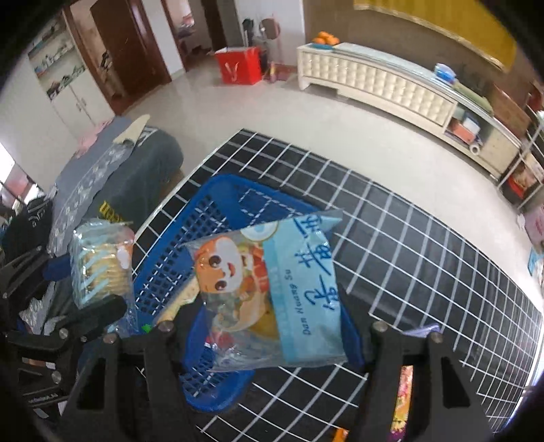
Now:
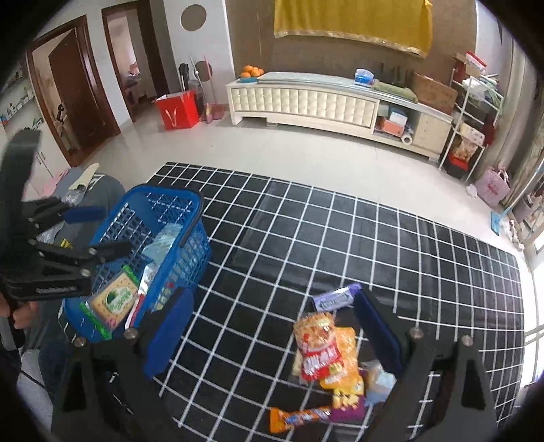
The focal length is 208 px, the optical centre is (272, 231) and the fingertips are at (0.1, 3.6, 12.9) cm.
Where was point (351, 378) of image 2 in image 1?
[405, 408]
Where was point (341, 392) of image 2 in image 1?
[396, 419]
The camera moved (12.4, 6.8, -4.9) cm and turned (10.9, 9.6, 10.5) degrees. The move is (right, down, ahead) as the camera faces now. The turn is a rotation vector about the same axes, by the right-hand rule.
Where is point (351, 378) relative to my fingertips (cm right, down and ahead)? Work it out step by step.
Match in image 1: (405, 408)
Lens distortion: too large to triangulate
Depth ~ 21.7 cm
Right of the camera ~ 10.8 cm
Down from the camera ~ 20.1 cm
From the fingertips = (right, down, depth) - fingertips = (10.8, 20.1, 21.7) - (0.1, 3.6, 12.9) = (10.7, 16.5, 8.8) cm
Between the fingers? no
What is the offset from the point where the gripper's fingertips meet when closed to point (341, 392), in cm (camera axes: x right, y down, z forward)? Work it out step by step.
Match in image 1: (396, 419)
Lens distortion: too large to triangulate
Depth ~ 20.1 cm
Right of the camera ~ 9.0 cm
Down from the camera ~ 21.1 cm
From the fingertips = (right, down, depth) - fingertips = (9.0, 21.1, 20.1) - (0.1, 3.6, 12.9) = (8.9, 17.5, 7.2) cm
Between the fingers? no
